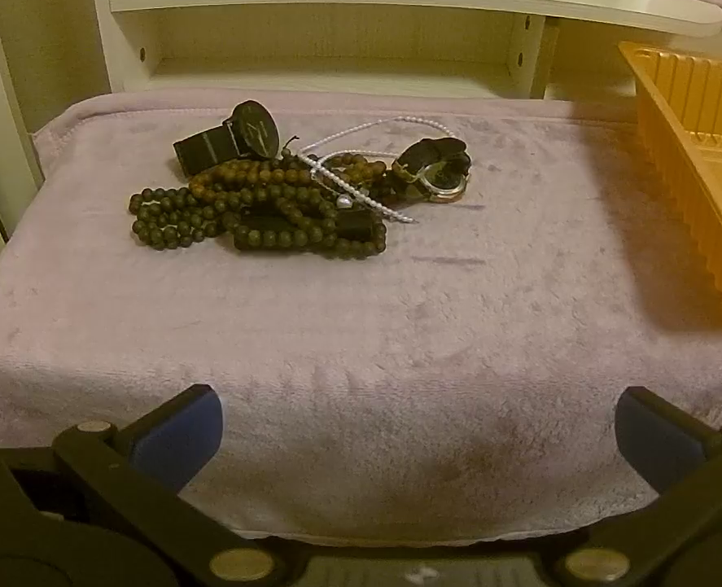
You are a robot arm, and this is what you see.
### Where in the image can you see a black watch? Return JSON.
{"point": [241, 134]}

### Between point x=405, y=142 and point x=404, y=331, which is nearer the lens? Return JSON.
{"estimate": "point x=404, y=331"}

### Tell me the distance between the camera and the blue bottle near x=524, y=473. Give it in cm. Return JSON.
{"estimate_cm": null}

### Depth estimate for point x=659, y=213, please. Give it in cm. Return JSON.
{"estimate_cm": 35.7}

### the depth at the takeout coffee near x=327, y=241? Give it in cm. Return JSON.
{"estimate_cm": null}

